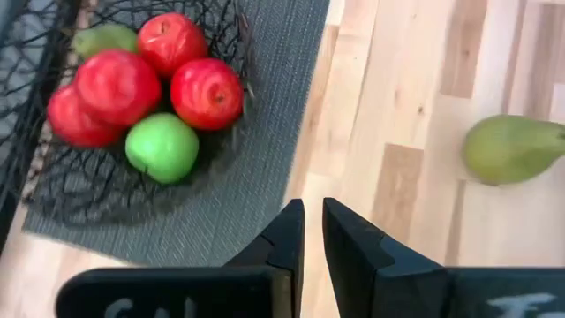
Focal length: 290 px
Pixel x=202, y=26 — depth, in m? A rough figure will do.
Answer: 0.38 meters.
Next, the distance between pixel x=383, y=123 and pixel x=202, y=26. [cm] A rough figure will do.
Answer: About 27 centimeters, straight-line.
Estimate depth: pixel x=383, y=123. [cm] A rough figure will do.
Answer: 36 centimeters, roughly.
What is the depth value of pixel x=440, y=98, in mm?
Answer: I'd say 356 millimeters.
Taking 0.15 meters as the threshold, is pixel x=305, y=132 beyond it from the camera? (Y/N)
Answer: Y.
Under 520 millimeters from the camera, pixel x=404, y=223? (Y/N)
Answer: Y.
